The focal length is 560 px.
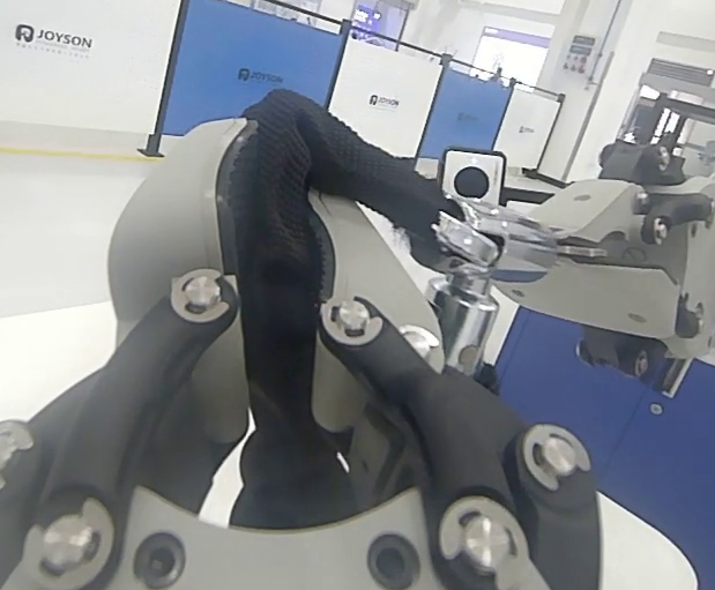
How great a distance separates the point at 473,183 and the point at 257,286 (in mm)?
202

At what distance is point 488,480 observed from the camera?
7.7 centimetres

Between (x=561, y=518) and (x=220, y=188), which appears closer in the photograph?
(x=561, y=518)

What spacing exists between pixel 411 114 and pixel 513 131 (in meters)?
1.25

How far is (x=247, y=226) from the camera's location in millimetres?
115

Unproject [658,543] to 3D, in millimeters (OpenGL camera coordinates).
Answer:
(272, -223, -577)

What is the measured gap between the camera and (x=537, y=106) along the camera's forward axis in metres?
5.30

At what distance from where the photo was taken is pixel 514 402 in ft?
4.75

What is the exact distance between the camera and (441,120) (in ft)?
15.98

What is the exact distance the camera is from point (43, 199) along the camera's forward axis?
229.8 centimetres

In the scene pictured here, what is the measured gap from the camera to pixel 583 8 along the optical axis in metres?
4.91

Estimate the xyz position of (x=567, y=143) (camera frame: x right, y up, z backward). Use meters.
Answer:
(1.960, 1.398, -5.217)

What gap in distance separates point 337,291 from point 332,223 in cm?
1.7

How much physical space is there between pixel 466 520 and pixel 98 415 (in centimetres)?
4.8

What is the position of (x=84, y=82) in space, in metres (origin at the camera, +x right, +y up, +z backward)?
(-1.542, 1.178, -2.814)

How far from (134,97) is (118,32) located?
405 mm

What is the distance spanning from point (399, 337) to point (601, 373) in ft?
4.35

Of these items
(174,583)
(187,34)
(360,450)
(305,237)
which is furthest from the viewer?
(187,34)

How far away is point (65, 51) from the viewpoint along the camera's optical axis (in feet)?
8.68

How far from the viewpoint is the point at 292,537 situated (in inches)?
2.73

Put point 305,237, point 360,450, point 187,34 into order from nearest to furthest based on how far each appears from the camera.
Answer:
point 360,450, point 305,237, point 187,34

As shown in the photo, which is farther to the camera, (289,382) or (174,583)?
(289,382)

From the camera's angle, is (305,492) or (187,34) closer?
(305,492)
